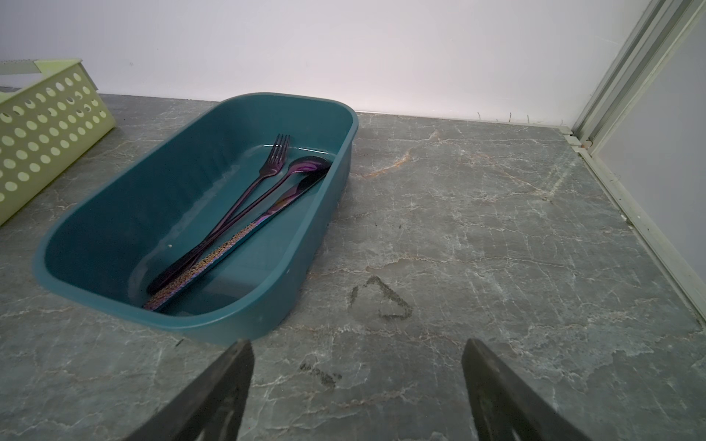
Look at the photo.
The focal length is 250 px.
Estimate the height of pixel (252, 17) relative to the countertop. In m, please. 0.105 m
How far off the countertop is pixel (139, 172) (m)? 0.062 m
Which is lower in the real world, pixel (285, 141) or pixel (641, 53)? pixel (285, 141)
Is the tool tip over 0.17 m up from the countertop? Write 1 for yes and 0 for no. 0
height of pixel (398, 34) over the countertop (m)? 0.092 m
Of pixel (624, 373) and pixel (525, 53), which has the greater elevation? pixel (525, 53)
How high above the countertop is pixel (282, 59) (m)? 0.054 m
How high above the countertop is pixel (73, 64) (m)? 0.083 m
